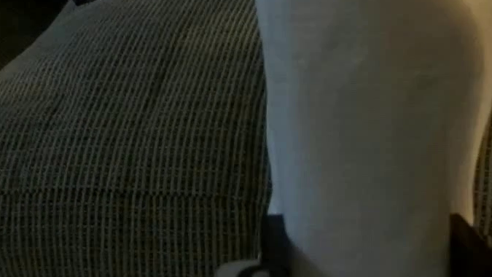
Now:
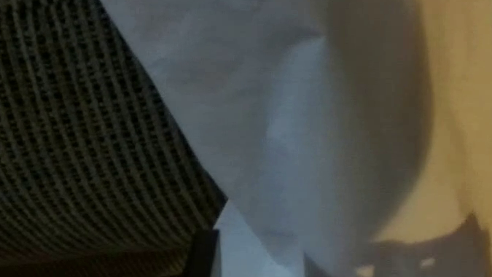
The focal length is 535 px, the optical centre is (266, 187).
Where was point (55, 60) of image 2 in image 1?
[149, 223]
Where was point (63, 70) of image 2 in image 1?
[152, 229]
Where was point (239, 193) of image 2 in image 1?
out of view
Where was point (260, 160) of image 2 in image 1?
out of view
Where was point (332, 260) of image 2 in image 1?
out of view
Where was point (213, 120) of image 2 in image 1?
out of view
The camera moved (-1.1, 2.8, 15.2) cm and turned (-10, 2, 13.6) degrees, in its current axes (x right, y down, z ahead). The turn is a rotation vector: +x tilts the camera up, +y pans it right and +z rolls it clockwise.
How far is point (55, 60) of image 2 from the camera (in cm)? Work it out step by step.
Match in image 1: (149, 223)
Lens distortion: small
Corrected for the turn = (149, 223) rotated by (10, -2, -13.6) degrees = (130, 159)
Parallax in y = 159 − 60 = 99 px
Pixels from centre = 159 − 187 = -28 px
Depth = (focal length × move down − pixels from centre × move ahead) ÷ parallax = (535 × 2.8 − (-28) × 15.2) ÷ 99 = (1498 − (-425.6)) ÷ 99 = 1923.6 ÷ 99 = 19.4 cm
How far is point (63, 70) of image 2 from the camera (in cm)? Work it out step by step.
Match in image 1: (152, 229)
Lens distortion: small
Corrected for the turn = (152, 229) rotated by (10, -2, -13.6) degrees = (135, 164)
Parallax in y = 164 − 70 = 94 px
Pixels from centre = 164 − 187 = -23 px
Depth = (focal length × move down − pixels from centre × move ahead) ÷ parallax = (535 × 2.8 − (-23) × 15.2) ÷ 94 = (1498 − (-349.6)) ÷ 94 = 1847.6 ÷ 94 = 19.7 cm
